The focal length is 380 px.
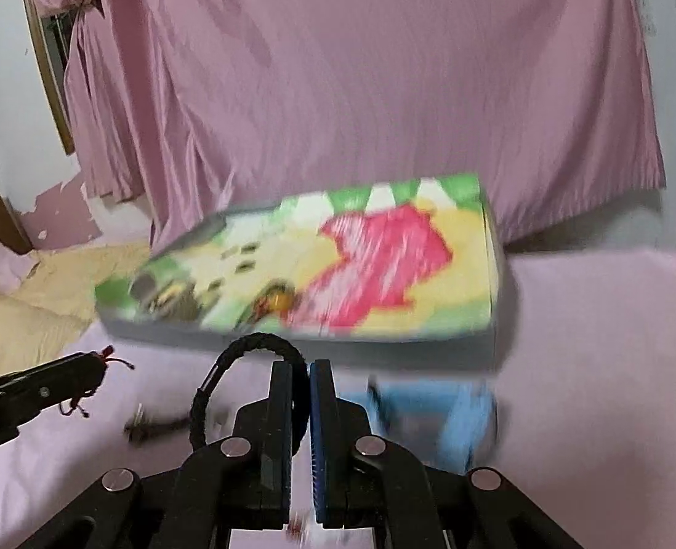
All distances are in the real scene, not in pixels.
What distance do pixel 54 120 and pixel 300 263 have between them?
6.028 ft

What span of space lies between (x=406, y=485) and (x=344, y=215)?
1.255ft

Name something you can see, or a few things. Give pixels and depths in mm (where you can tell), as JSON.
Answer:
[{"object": "blue watch", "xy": [438, 408], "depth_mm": 179}, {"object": "black braided ring-shaped bracelet", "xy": [229, 371]}]

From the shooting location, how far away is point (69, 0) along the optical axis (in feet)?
3.082

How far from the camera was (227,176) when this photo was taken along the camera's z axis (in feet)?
3.271

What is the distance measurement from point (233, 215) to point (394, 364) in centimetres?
36.1

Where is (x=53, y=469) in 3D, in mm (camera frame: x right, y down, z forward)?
(-197, 141, 185)

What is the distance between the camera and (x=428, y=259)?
33.5 cm

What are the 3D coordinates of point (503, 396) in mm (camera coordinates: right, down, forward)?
(97, 69, 196)

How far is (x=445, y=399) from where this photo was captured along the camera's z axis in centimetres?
17.6

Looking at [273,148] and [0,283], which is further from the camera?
[0,283]

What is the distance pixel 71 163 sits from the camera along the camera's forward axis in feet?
4.890

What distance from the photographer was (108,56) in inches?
44.80

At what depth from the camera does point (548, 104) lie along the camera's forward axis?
31.61 inches

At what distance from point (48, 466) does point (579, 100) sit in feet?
3.846

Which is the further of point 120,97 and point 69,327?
point 120,97

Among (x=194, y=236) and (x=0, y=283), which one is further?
(x=0, y=283)

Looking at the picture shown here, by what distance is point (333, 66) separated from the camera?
89.3 cm
